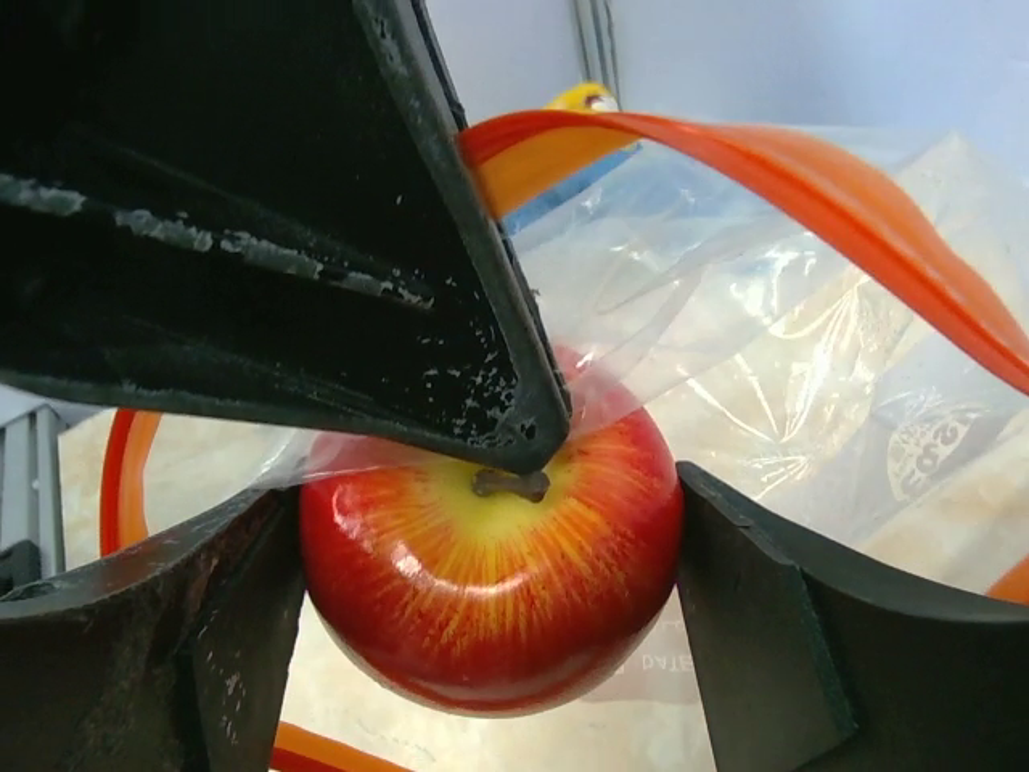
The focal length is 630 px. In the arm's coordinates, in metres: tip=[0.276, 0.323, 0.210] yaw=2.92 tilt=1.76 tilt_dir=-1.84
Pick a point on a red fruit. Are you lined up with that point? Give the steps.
Red fruit: pixel (499, 603)
Where the gripper would land if lowered straight down: below the image
Offset right in the image ≈ 0.005 m
Offset up in the image ≈ -0.046 m (measured parallel to the ground, though from here the point appears above the landing spot)
Image right, in the arm's axes = (cos(yaw), sin(yaw)) = (cos(2.92), sin(2.92)) = (-0.976, 0.220)
Image up, in the arm's axes = (-sin(yaw), cos(yaw)) = (-0.220, -0.976)
Move = offset right * image right + offset up * image up = 0.005 * (-0.976, 0.220) + (-0.046) * (-0.220, -0.976) = (0.005, 0.046) m
New position = tip + move = (0.276, 0.323) + (0.005, 0.046) = (0.281, 0.369) m
Length of the move = sqrt(0.005^2 + 0.046^2) = 0.046 m
Lined up (within 0.02 m)? 0.046 >= 0.02, so no
